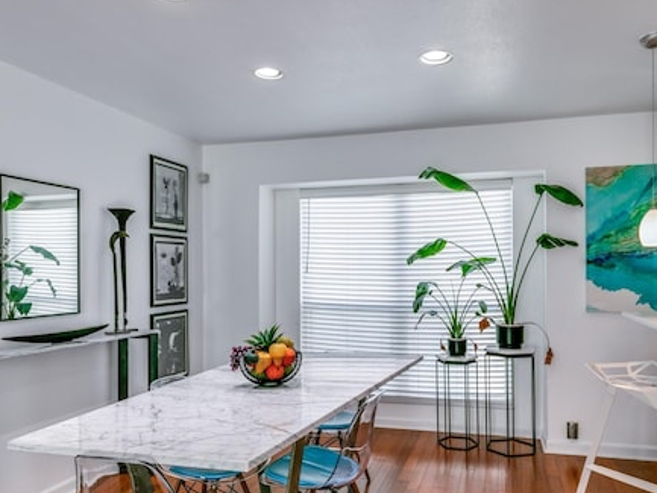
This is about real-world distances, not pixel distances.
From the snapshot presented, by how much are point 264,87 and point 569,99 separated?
6.50 feet

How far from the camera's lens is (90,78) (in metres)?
3.29

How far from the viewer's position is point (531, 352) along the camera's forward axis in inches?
151

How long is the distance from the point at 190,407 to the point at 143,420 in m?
0.22

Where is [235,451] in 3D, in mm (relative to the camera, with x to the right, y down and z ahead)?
(-274, 614, 1624)

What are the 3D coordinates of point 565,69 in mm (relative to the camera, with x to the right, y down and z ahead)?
(1323, -989, 2983)

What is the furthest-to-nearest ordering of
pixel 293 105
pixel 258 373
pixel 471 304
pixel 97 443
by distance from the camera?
pixel 471 304
pixel 293 105
pixel 258 373
pixel 97 443

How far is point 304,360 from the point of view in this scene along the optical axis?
3216 millimetres

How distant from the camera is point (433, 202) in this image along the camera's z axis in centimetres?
464

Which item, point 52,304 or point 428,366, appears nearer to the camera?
point 52,304

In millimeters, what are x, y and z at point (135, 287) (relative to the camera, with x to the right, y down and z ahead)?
(-1399, 305, 4078)

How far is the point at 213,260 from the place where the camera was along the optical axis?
4.98 meters

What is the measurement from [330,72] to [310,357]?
65.9 inches

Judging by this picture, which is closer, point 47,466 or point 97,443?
point 97,443

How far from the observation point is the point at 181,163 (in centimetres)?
469

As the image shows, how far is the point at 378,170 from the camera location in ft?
14.7

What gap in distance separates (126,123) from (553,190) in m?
3.08

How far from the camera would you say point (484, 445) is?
13.6 ft

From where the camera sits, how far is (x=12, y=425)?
122 inches

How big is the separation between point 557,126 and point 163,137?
120 inches

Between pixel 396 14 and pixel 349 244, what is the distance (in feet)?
8.94

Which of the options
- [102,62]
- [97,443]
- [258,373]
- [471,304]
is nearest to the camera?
[97,443]

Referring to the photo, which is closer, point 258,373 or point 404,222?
point 258,373
